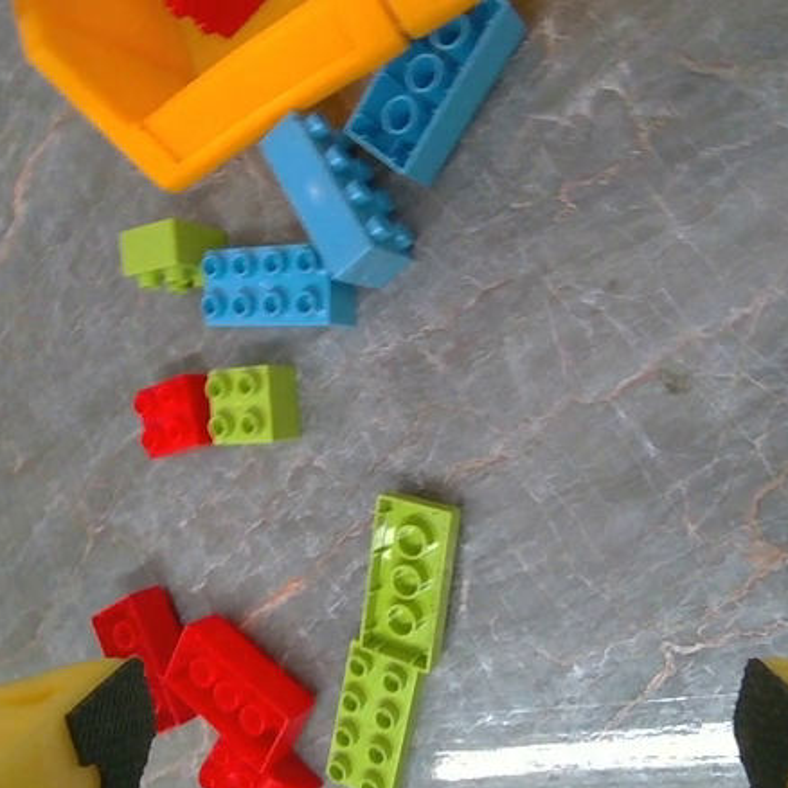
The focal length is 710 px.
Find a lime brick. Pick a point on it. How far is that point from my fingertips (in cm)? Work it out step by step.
Where the fingertips would meet: at (442, 690), depth: about 9.3 cm
Lime brick: at (254, 400), depth: about 28.7 cm
Forward = object depth - fingertip depth = 28.7 - 9.3 = 19.4 cm
Right of the fingertips: about -7.6 cm
Down from the fingertips: about -4.6 cm
Total distance = sqrt(forward^2 + right^2 + down^2) = sqrt(19.4^2 + (-7.6)^2 + (-4.6)^2) = 21.3 cm
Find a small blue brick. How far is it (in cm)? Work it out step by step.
Location: (362, 243)
Opposite edges: (290, 116), (386, 282)
Size in the image = sqrt((386 - 290)^2 + (282 - 116)^2) = 192 px
Physical size: about 6.9 cm
Distance from the camera = focal length * physical size / size in the image = 710 * 6.9 / 192 = 25.5 cm
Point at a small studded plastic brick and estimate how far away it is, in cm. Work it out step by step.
Location: (249, 700)
Opposite edges: (180, 640), (294, 741)
Size in the image = sqrt((294 - 180)^2 + (741 - 640)^2) = 152 px
Physical size: about 6.7 cm
Distance from the camera = focal length * physical size / size in the image = 710 * 6.7 / 152 = 31.3 cm
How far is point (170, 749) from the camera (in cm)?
35.0
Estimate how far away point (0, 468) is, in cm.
39.6
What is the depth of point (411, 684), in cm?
27.5
